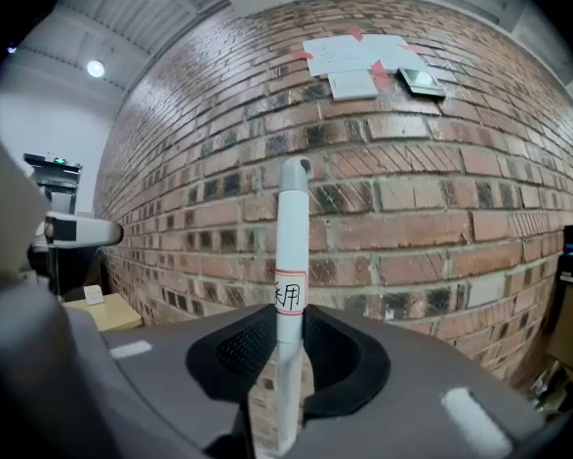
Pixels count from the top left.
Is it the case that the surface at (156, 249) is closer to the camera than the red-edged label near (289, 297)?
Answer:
Nope
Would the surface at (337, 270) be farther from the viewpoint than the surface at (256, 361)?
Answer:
Yep
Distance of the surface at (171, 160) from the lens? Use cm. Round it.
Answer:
40 centimetres
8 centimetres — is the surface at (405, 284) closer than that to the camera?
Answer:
Nope
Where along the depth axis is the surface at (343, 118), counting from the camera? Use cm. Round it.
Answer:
22 centimetres
